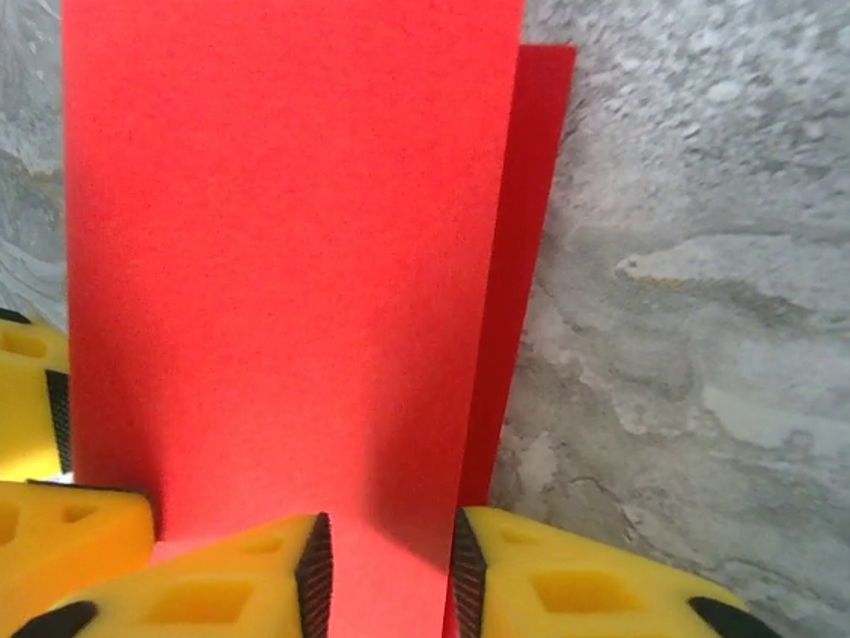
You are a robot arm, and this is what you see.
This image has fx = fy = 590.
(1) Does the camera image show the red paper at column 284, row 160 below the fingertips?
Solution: no
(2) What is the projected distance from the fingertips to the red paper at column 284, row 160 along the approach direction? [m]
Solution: 0.017 metres
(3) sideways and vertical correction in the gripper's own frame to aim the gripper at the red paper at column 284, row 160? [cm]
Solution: 1.6 centimetres left, then 5.6 centimetres up
